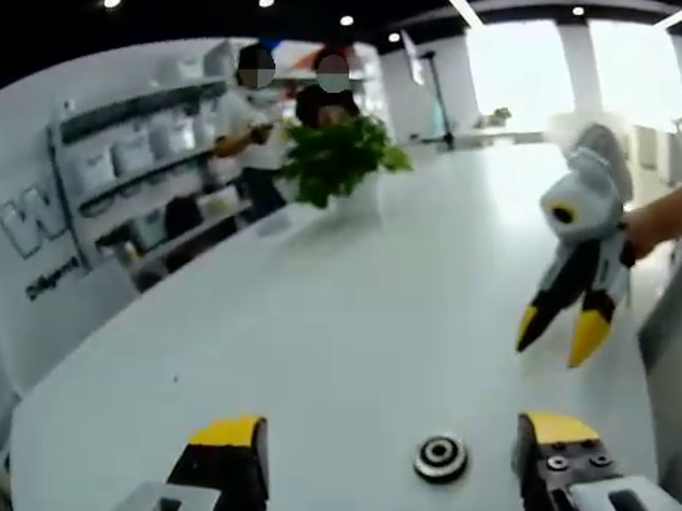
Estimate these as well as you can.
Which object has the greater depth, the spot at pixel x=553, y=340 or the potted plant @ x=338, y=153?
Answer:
the potted plant @ x=338, y=153
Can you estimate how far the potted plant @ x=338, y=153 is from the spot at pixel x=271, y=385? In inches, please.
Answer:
23.1 inches
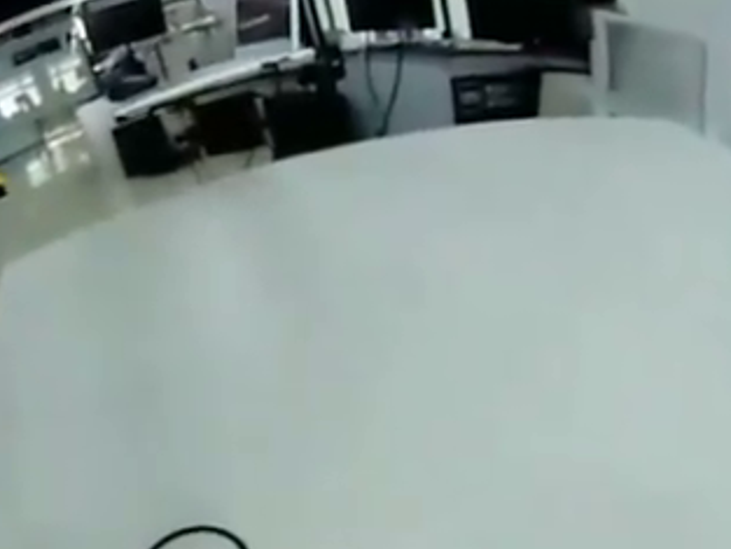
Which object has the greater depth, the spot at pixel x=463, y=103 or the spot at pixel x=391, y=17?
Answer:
the spot at pixel x=391, y=17
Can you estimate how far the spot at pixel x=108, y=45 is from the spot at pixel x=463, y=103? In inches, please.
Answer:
94.1 inches
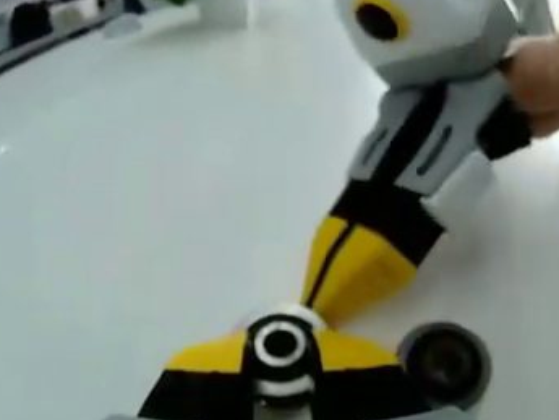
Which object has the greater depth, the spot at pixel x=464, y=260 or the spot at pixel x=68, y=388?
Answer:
the spot at pixel x=464, y=260
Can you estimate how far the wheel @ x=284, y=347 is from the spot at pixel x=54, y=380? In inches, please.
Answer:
4.5 inches
